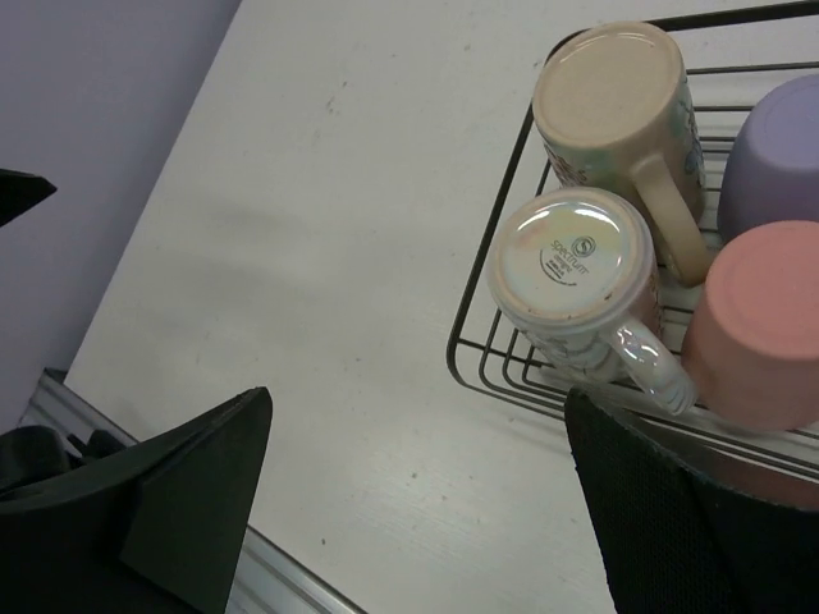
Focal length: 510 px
### If the mug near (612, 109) were picked up and set down at the salmon-red cup near (751, 338), which way would it have moved across the image: left or right?
Right

### Which horizontal direction in the frame should the gripper slide to line up with the lavender cup near (772, 172)?
Right

### Please say whether the dish rack near (493, 361) appears left or right of the lavender cup near (772, 172) in the photo.
Left

### Seen from the camera, does the dish rack near (493, 361) have to move closer or farther to get over to the mug?
Closer

### in terms of distance from the camera, is the lavender cup near (772, 172) farther or closer than the dish rack near (493, 361)?
Closer

